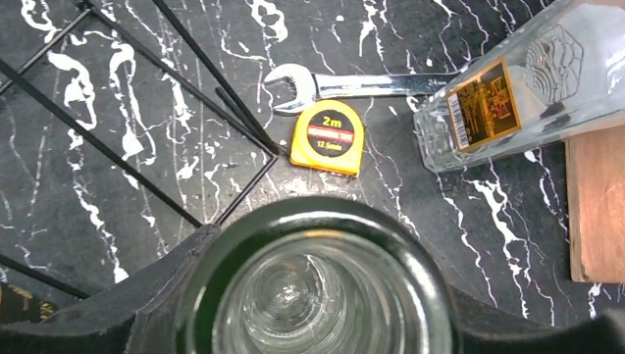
Prompt: Does the wine rack at column 36, row 96 lie farther from the camera than the spot at column 412, row 158? True or false?
Response: False

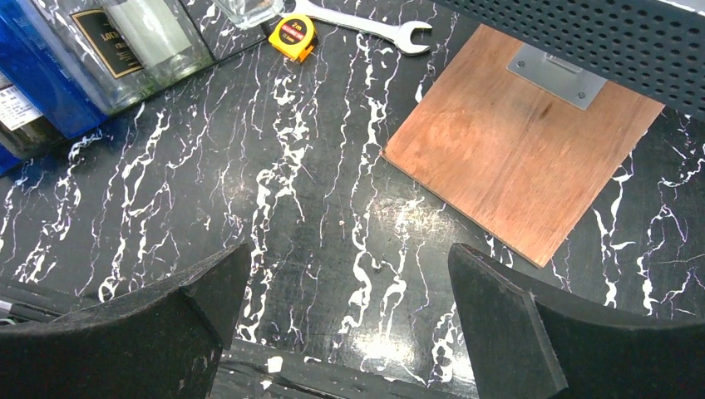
Prompt: Does the wooden board at column 532, row 141 lie farther from the camera than the spot at column 224, row 18? True or false?
Response: False

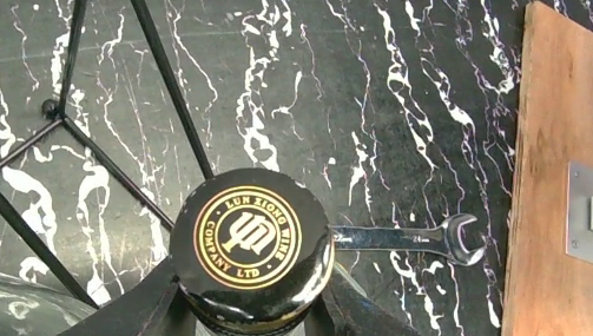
Prompt: Does the spot at column 14, row 98 lie farther from the camera than the wine bottle at column 251, row 250? True or false?
Response: True

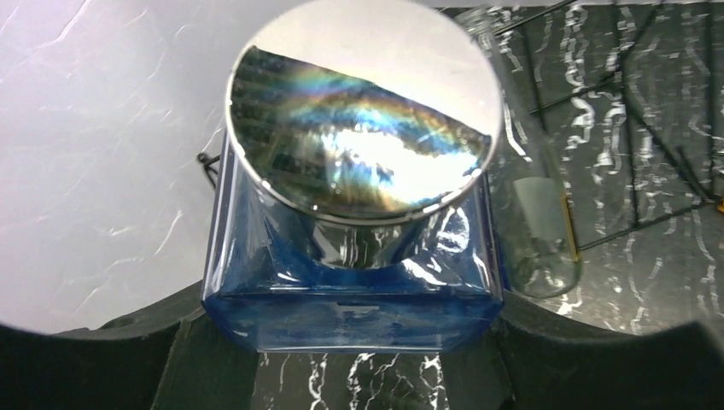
Prompt: Does the spot at column 365, row 62 lie farther from the camera than the spot at column 631, row 23? True or false?
Response: False

